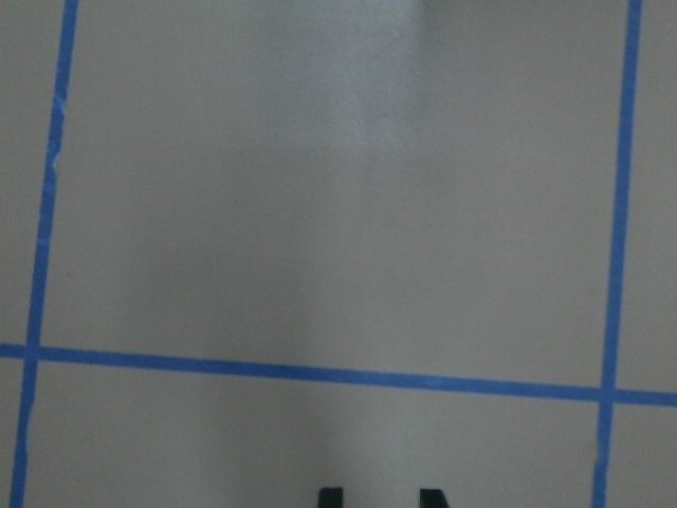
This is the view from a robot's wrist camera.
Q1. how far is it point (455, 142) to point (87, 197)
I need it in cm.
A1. The estimated distance from point (87, 197) to point (455, 142) is 26.2 cm.

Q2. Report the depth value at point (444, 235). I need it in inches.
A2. Measured from the camera, point (444, 235) is 13.5 in away.

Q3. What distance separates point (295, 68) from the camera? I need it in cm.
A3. The camera sees point (295, 68) at a depth of 34.6 cm.

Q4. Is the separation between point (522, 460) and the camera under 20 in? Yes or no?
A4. yes

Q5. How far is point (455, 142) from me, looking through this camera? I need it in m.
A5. The estimated depth of point (455, 142) from the camera is 0.344 m.

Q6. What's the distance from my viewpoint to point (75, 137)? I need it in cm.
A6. Seen from the camera, point (75, 137) lies at a depth of 34.5 cm.

